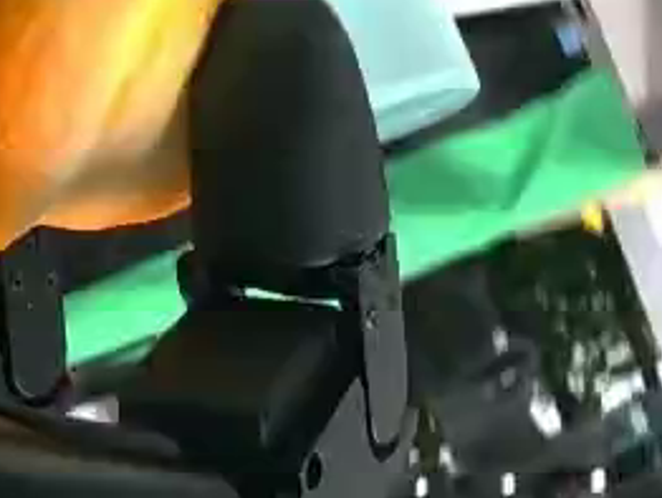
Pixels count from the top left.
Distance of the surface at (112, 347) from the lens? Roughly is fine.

97 cm

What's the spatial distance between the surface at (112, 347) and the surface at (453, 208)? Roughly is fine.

38 cm

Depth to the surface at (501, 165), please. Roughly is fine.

106 cm

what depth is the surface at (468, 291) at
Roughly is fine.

242 cm

